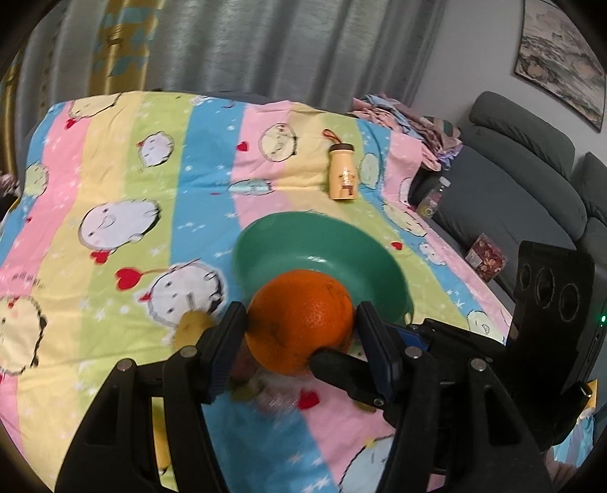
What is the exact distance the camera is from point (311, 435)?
16.9 cm

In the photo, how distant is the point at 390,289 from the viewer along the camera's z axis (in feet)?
0.933

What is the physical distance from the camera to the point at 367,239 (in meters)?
0.322

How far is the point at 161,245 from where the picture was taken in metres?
0.303

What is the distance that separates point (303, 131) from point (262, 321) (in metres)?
0.521

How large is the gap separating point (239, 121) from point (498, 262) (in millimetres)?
780

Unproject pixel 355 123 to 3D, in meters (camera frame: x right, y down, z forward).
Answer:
(0.151, -0.367, 0.603)

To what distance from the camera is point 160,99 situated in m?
0.355

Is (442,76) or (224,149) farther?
(442,76)

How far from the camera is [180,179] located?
433mm

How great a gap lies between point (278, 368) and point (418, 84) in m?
1.594

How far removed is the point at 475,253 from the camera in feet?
1.848

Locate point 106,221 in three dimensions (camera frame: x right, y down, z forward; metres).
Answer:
(-0.347, -0.047, 0.297)

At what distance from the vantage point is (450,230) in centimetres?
69.6

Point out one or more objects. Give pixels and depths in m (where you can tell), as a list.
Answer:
- striped cartoon bedsheet (114, 235): 0.282 m
- red box (485, 258): 0.533 m
- small beige bottle (341, 171): 0.523 m
- grey sofa (523, 182)
- green bowl (322, 250): 0.353 m
- pear (191, 324): 0.182 m

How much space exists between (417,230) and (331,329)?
59.0 centimetres

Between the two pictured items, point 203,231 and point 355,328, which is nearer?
point 355,328

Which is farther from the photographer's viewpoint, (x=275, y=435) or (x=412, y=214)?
(x=412, y=214)
